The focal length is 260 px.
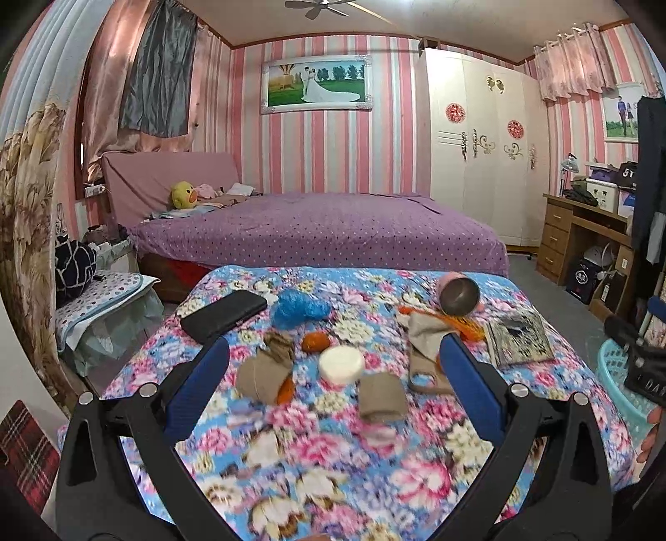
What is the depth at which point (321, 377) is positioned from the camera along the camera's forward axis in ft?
0.988

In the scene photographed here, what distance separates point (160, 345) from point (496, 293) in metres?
0.635

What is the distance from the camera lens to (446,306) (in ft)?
1.399

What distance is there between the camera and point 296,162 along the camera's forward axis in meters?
2.879

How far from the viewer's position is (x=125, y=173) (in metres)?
1.196

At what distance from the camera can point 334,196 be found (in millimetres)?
2460

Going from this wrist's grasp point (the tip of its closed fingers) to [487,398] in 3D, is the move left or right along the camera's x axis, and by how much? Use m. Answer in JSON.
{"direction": "right", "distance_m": 0.050}

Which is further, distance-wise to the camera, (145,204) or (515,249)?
(515,249)

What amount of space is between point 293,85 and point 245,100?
2.077ft

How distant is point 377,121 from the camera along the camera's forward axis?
8.649ft

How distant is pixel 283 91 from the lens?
255.2 centimetres

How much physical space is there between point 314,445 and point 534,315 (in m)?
0.397

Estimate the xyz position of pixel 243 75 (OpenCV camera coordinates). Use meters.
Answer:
(-1.132, -2.405, 2.478)

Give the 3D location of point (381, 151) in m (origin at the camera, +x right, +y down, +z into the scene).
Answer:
(0.572, -1.327, 2.763)

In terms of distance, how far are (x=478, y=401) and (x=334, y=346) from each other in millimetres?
272

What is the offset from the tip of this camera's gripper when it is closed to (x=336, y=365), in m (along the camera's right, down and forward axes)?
(0.004, 0.088, 0.169)

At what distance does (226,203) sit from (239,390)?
203.2 cm

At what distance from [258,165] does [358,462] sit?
3209 mm

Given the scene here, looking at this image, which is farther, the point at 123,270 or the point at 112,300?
the point at 123,270

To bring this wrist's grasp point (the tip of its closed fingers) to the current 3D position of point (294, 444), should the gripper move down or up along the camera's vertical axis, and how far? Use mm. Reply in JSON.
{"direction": "down", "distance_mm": 133}

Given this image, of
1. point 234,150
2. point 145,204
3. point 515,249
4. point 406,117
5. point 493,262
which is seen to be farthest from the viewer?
point 234,150

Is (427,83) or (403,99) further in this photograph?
(403,99)

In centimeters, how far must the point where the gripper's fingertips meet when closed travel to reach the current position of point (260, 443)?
16.6

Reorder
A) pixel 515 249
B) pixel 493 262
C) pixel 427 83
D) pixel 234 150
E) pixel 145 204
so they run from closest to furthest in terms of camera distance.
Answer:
1. pixel 493 262
2. pixel 145 204
3. pixel 427 83
4. pixel 515 249
5. pixel 234 150

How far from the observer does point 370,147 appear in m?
2.761

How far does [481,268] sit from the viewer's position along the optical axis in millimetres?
1069

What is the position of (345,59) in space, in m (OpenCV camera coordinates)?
(0.150, -2.465, 2.357)
